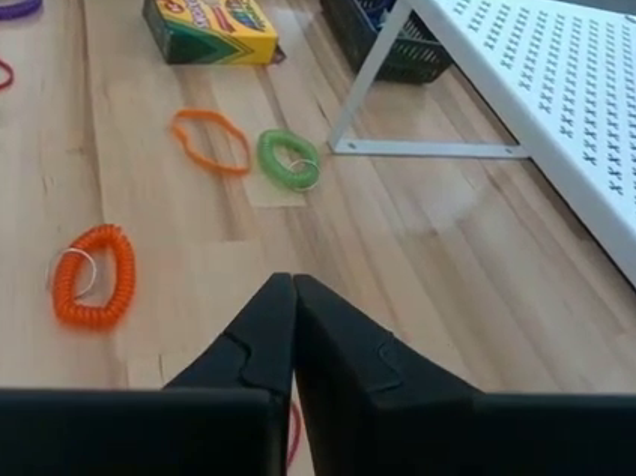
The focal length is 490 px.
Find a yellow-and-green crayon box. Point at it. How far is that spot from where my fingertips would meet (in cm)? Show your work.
Where the fingertips would meet: pixel (300, 291), depth ≈ 10.9 cm
Yellow-and-green crayon box: pixel (212, 27), depth ≈ 39.2 cm
Forward = object depth - fingertip depth = 39.2 - 10.9 = 28.3 cm
Right of the fingertips ≈ -4.3 cm
Down from the fingertips ≈ -16.4 cm
Straight-line distance = √(forward² + right² + down²) = √(28.3² + (-4.3)² + (-16.4)²) = 33.0 cm
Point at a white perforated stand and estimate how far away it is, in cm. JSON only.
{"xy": [615, 108], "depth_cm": 24.1}
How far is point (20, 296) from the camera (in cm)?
23.9
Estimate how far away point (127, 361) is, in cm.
23.3
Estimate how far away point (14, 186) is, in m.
0.278
